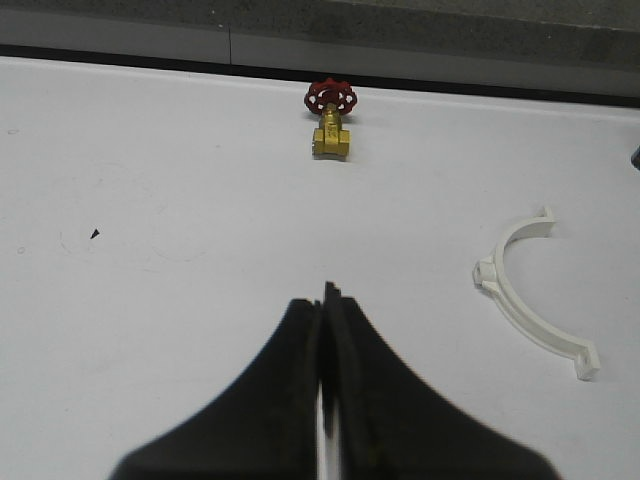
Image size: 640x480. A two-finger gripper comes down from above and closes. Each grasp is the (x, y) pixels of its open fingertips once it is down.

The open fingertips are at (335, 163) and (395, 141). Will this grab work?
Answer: No

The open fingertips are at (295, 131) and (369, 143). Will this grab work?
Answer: Yes

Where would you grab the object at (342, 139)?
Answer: [[298, 107], [344, 162]]

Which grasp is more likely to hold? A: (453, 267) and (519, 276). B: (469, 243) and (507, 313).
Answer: A

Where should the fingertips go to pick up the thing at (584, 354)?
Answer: [[461, 273], [513, 281]]

